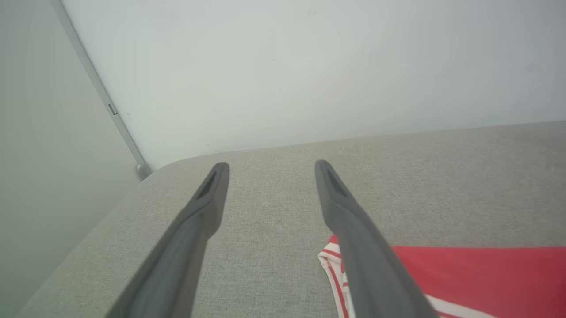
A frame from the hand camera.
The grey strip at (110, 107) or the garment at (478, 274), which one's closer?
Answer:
The garment is the nearer one.
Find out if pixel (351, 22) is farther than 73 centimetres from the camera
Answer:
nope
